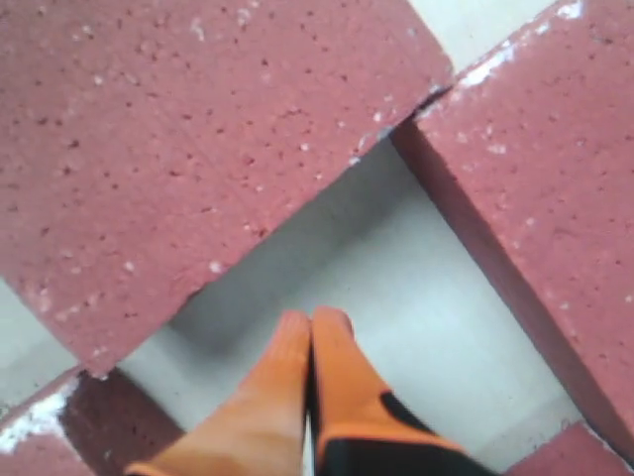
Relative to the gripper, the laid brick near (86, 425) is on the left.
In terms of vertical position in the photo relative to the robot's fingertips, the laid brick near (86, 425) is further down.
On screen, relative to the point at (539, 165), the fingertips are lower.
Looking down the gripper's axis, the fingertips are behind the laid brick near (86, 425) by 0.8 centimeters.
